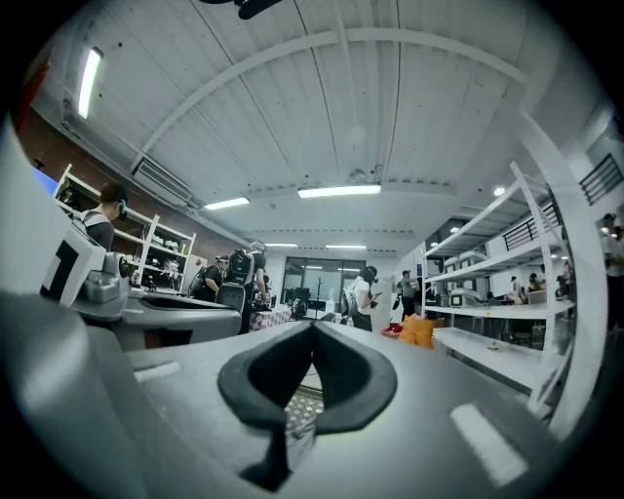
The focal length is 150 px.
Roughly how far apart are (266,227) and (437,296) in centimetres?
460.0

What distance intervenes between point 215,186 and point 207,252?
2335 mm

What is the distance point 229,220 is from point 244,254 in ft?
11.277

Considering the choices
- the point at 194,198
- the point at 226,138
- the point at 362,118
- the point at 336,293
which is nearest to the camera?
the point at 362,118

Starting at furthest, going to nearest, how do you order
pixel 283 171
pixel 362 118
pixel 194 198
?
pixel 194 198 > pixel 283 171 > pixel 362 118

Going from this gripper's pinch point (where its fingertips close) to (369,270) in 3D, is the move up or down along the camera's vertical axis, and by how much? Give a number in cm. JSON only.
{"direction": "down", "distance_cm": 26.2}

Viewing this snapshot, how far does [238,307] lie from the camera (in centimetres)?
136.0

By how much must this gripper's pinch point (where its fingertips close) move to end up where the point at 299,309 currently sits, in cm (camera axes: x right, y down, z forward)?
(-40.2, 184.9, 423.6)

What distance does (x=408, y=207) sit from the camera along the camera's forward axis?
2.643 metres

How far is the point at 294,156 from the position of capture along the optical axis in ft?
6.276

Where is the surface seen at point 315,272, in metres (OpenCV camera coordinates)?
(0.098, 0.981, 5.887)

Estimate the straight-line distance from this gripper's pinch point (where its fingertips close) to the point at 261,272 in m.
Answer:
1.695

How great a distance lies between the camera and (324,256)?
19.071ft

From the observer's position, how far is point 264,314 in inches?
67.44

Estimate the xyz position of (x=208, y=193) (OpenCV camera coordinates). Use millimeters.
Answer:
(-2448, -1283, 2881)

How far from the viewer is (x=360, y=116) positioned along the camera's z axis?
1241 mm

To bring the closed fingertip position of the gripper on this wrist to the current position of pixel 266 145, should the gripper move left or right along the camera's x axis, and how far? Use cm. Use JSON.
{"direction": "left", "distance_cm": 63.5}

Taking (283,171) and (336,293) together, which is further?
(336,293)

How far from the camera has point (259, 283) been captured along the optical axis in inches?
65.19

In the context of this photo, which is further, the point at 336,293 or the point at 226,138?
the point at 336,293

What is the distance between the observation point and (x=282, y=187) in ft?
8.648

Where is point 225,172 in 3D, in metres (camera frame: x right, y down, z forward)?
(-1.576, -1.380, 2.244)

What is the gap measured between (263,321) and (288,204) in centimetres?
239.6

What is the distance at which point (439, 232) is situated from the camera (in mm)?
5338

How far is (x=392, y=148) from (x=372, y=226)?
2.352 m

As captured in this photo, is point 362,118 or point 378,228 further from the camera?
point 378,228

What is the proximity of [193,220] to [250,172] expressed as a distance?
272.7 cm
